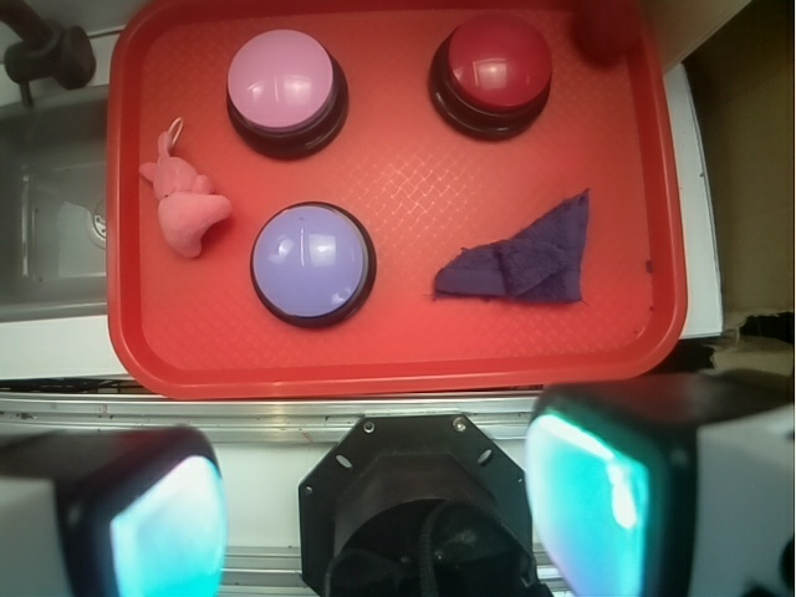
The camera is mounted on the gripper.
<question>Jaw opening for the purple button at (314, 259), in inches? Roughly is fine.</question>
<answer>3 in</answer>
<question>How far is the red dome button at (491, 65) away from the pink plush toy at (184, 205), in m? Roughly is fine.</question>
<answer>0.22 m</answer>
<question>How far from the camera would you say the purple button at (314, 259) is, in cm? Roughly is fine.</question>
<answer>26 cm</answer>
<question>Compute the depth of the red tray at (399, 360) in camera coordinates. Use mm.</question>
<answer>292 mm</answer>
